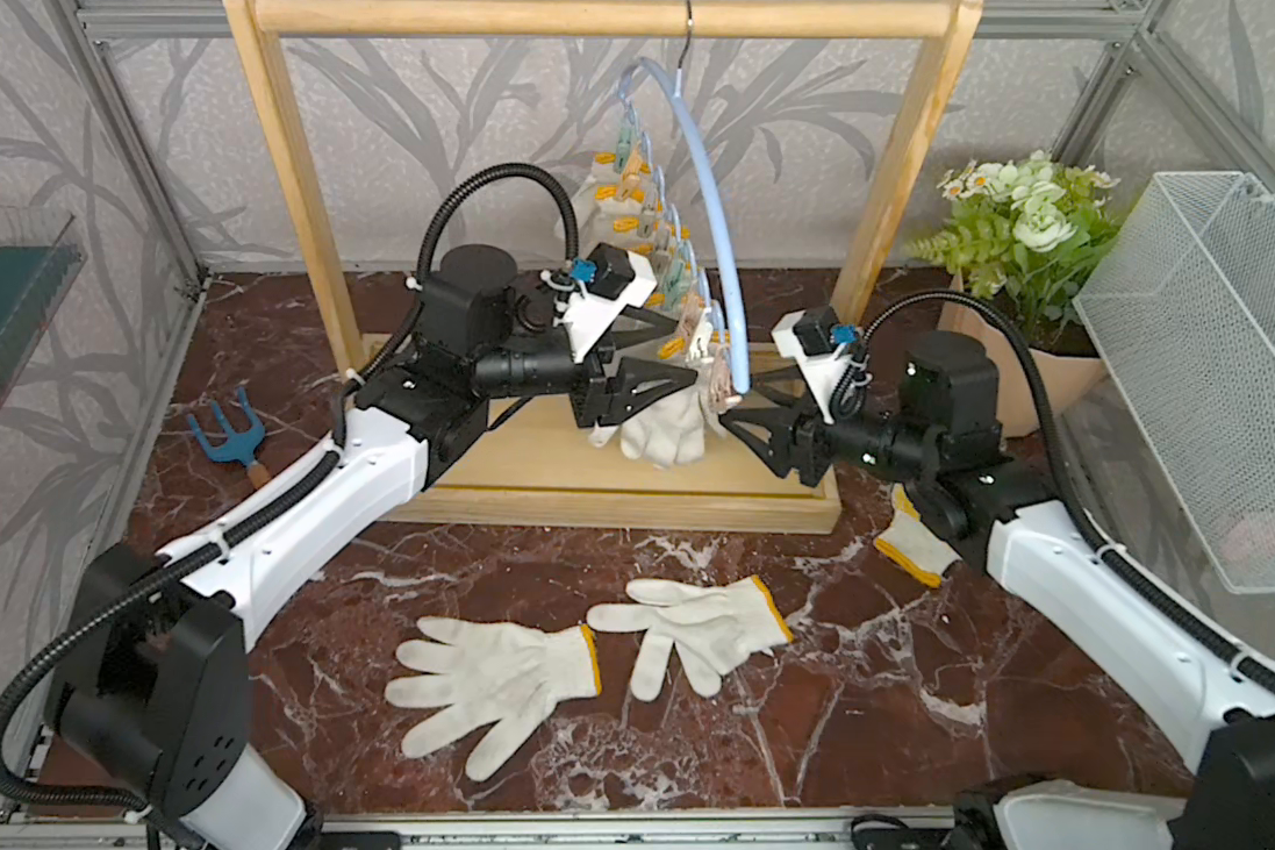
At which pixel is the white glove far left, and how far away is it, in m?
(506, 683), 0.855 m
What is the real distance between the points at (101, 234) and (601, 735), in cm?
82.6
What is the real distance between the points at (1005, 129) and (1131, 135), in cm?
13.9
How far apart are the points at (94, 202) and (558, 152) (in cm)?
57.6
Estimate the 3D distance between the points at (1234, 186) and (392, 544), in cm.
92.1
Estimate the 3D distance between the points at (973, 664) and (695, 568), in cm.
29.3
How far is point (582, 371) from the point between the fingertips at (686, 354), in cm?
10.6
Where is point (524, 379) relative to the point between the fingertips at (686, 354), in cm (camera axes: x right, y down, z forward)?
-13.4, 1.9, -5.3
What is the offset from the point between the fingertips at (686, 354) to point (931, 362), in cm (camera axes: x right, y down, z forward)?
17.1, 0.5, -8.5
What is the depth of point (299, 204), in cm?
74.5
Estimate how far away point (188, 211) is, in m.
1.185
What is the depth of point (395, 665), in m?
0.871
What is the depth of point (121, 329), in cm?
110.3
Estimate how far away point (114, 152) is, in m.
1.067
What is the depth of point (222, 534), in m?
0.472
